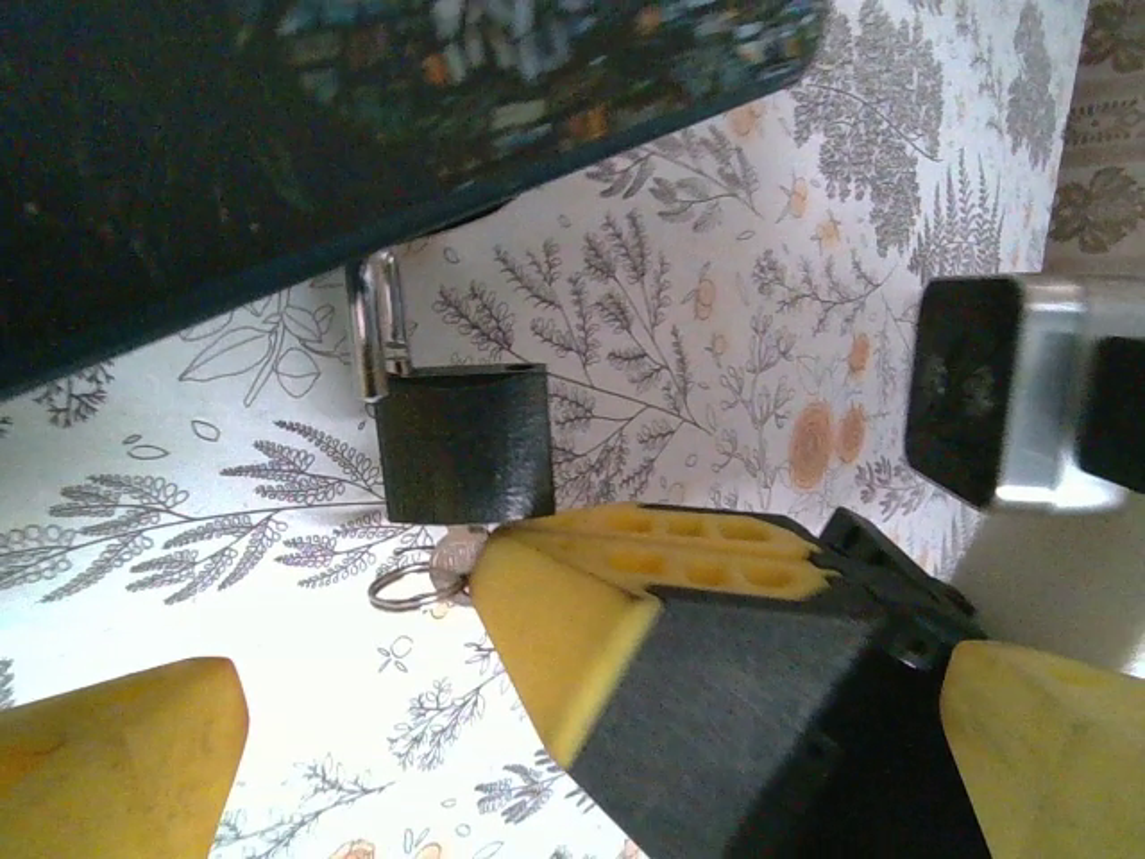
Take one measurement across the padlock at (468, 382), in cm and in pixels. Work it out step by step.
Real size ≈ 3.2 cm
Edge pixels: (365, 399), (544, 370)
Size in the image = √((544 - 365)² + (399 - 370)²) = 181 px
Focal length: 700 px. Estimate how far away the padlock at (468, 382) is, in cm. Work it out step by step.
Distance from the camera = focal length × real size / size in the image = 700 × 3.2 / 181 = 12.4 cm
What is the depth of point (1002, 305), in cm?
11.9
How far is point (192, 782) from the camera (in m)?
0.082
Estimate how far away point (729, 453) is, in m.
0.261
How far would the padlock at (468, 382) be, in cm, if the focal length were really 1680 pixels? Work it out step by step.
Distance from the camera = focal length × real size / size in the image = 1680 × 3.2 / 181 = 29.7 cm
